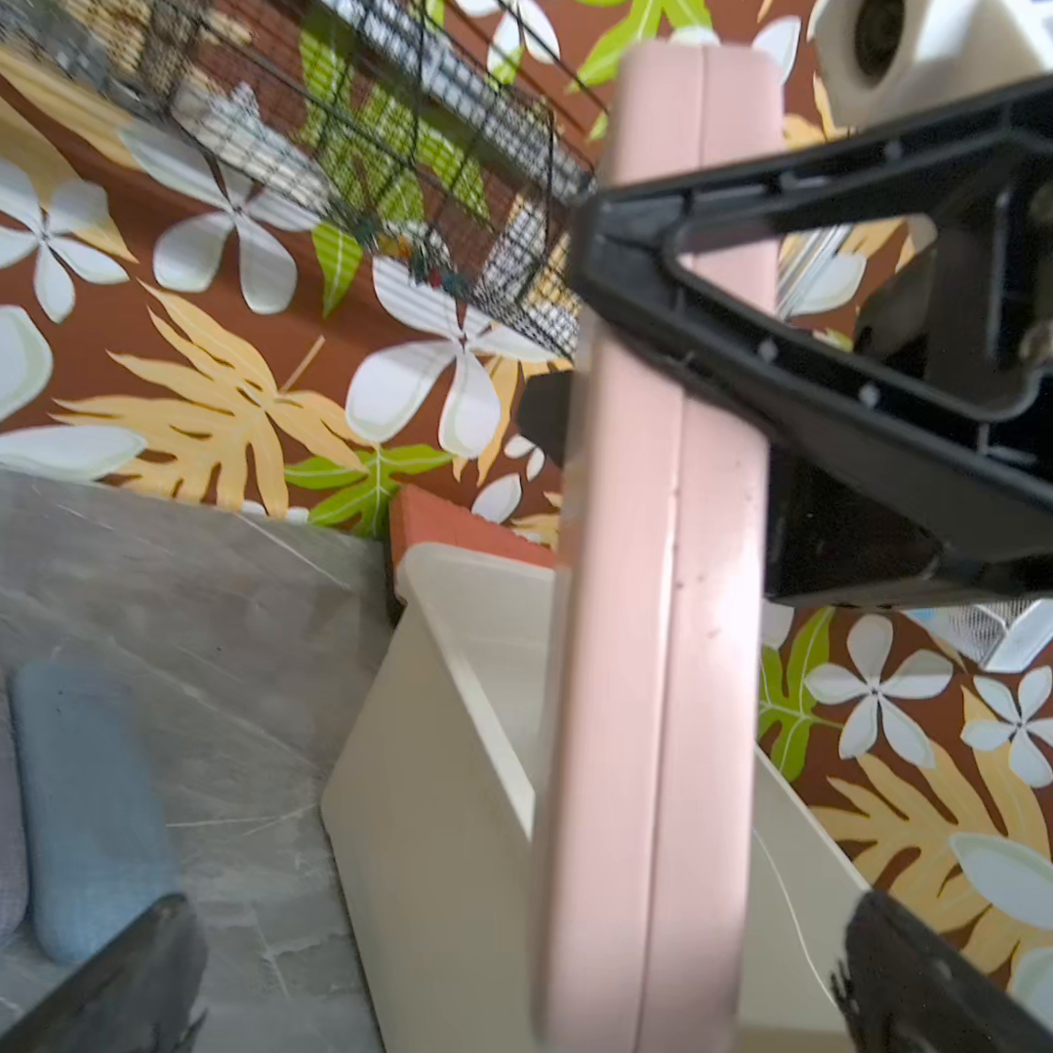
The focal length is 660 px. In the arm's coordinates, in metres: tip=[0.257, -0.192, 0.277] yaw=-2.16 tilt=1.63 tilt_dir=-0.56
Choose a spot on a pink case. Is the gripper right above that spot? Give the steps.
Pink case: pixel (645, 810)
Spot straight below the gripper: (521, 933)
Error right in the image ≈ 0.006 m
Error up in the image ≈ 0.007 m
Image right, in the arm's axes = (cos(yaw), sin(yaw)) = (cos(-2.16), sin(-2.16)) = (-0.556, -0.831)
Image up, in the arm's axes = (-sin(yaw), cos(yaw)) = (0.831, -0.556)
Move = error right · image right + error up · image up = 0.006 · (-0.556, -0.831) + 0.007 · (0.831, -0.556) = (0.002, -0.009) m
Target = tip + move = (0.257, -0.192) + (0.002, -0.009) = (0.259, -0.201) m
Distance to move = √(0.002² + (-0.009)²) = 0.009 m
Lined up (within 0.02 m)? 0.009 < 0.02, so yes
